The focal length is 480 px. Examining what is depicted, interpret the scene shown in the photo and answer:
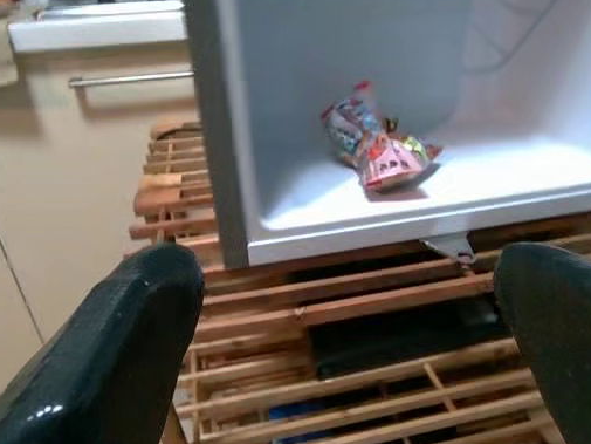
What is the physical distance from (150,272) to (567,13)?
0.53 m

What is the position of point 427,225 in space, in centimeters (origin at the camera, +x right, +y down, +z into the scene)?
(11.9, 0.3, 42.6)

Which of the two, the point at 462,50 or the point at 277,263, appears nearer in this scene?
the point at 277,263

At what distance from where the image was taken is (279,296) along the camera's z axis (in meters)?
0.38

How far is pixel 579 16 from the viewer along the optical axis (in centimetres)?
45.0

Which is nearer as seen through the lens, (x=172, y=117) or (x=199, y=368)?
(x=199, y=368)

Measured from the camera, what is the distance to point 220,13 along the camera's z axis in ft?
1.03

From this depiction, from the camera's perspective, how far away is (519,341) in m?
0.10

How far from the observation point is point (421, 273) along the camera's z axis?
1.327 feet

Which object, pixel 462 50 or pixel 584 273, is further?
pixel 462 50

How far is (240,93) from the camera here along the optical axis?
0.35 m

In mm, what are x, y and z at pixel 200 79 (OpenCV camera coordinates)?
(-67, -101, 335)

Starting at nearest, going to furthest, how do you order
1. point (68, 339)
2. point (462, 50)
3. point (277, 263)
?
point (68, 339)
point (277, 263)
point (462, 50)

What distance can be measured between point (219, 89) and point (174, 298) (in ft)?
0.91

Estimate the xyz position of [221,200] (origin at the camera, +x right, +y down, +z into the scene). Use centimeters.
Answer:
(-5.9, -1.7, 38.5)

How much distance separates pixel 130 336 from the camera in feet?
0.22

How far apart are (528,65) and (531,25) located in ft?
0.14

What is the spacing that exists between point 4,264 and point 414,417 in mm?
774

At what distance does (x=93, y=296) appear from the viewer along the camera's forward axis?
2.90 inches

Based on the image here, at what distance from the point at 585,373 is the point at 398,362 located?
0.48 metres

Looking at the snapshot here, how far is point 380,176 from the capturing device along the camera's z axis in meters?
0.42

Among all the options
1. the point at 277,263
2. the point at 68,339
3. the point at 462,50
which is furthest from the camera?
the point at 462,50

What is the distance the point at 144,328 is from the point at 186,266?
22 millimetres
